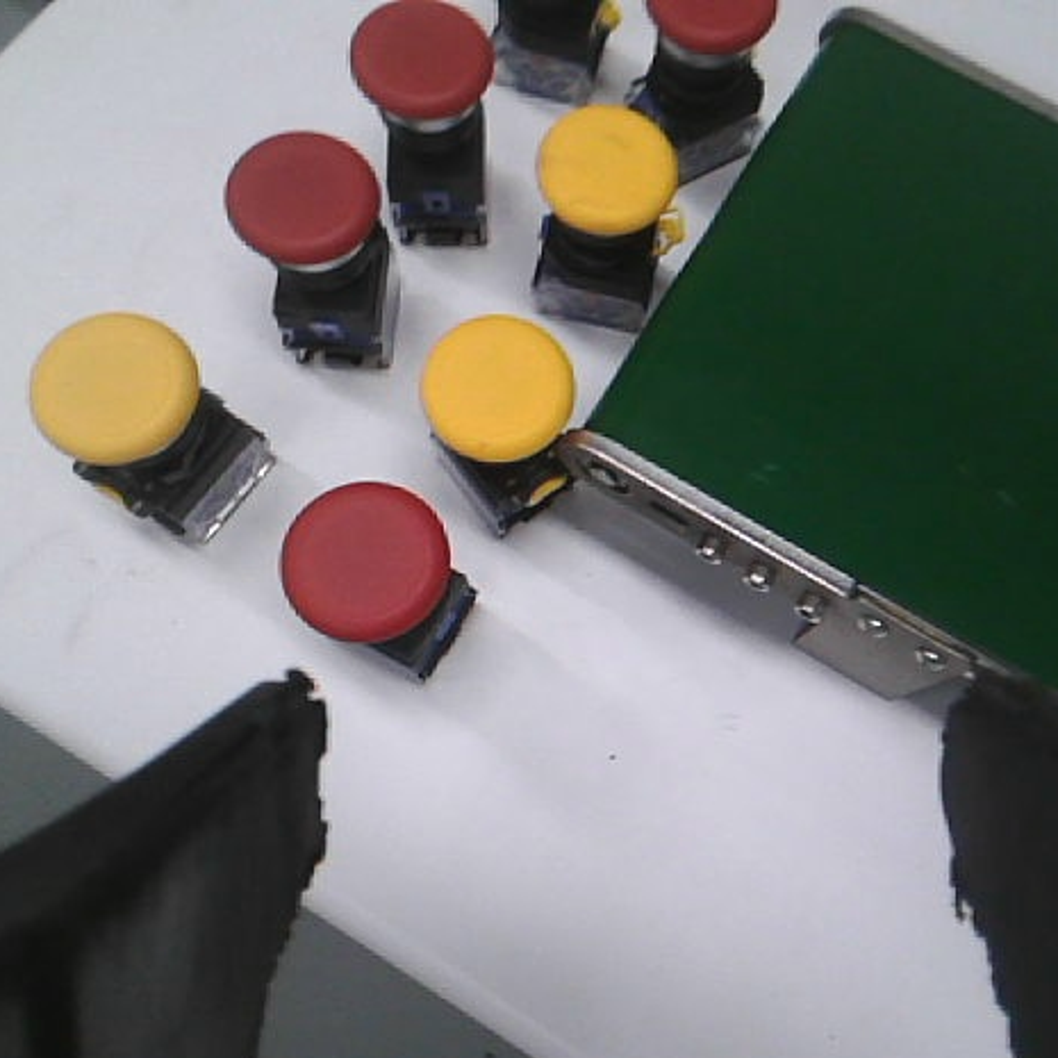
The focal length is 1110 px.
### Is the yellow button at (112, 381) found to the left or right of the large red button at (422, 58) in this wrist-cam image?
left

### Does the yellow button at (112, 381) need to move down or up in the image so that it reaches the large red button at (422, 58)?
up

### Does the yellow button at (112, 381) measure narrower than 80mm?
Yes

